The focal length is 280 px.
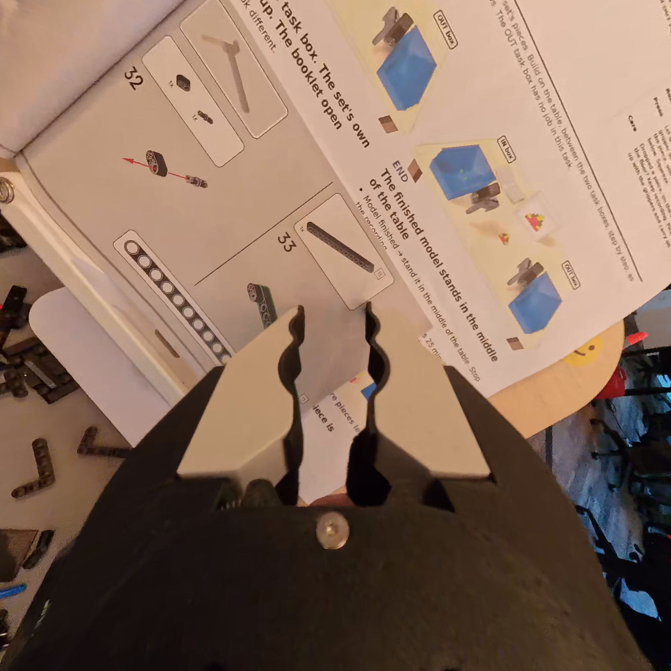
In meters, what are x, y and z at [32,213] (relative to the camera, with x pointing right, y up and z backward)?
(-0.142, 0.057, -0.132)

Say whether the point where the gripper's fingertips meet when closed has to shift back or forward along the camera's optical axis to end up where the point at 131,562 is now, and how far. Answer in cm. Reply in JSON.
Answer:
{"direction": "back", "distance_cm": 10.4}

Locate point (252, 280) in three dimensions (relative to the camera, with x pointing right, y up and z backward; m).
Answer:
(-0.043, 0.029, -0.147)

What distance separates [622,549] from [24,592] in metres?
4.156

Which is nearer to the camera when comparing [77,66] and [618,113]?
[77,66]

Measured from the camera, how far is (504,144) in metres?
0.138

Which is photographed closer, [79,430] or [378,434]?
[378,434]

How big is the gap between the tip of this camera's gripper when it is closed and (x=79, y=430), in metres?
0.271

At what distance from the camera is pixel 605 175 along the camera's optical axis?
0.144m

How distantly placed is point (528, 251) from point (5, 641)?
1.405 ft

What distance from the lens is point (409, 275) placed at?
14.8 cm

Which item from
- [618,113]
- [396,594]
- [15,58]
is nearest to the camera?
[396,594]

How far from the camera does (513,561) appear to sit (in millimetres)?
46

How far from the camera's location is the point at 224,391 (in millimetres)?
83

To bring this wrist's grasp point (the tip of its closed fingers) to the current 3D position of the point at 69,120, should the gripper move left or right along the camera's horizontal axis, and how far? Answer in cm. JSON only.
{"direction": "left", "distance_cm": 12.3}

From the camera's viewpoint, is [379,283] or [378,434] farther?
[379,283]

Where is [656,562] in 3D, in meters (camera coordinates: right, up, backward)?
(1.907, -1.351, -1.673)

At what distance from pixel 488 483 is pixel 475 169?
143 millimetres

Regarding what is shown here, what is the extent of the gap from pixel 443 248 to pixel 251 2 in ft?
0.459

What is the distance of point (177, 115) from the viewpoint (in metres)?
0.131

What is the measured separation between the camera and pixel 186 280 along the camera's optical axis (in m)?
0.146

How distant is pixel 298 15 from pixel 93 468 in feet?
1.160

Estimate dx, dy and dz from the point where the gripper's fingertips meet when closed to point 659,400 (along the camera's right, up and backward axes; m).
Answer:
(5.069, -1.028, -4.246)

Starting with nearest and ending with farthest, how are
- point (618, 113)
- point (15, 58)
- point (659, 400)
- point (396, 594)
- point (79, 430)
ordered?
point (396, 594), point (15, 58), point (618, 113), point (79, 430), point (659, 400)

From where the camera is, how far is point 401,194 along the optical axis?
141 millimetres

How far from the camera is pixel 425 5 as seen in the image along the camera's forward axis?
12.6 centimetres

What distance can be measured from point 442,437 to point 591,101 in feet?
0.613
